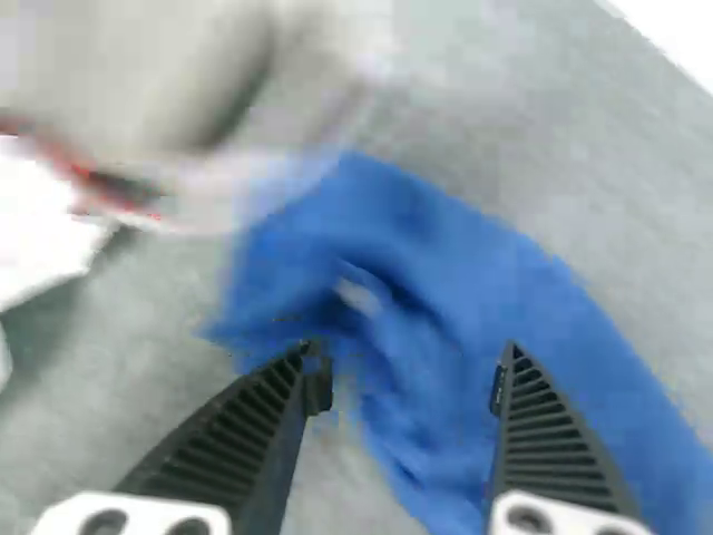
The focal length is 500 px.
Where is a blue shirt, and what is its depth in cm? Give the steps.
Position in the image: (446, 302)
Edges: (391, 486), (571, 272)
Size in pixels = sqrt((571 - 391)**2 + (486 - 272)**2) = 280 px
True size ~ 14.0 cm
Distance = focal length * true size / size in pixels = 500 * 14.0 / 280 = 25.0 cm
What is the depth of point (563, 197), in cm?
26.9
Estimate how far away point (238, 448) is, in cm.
9.2
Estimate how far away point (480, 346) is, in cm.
24.8
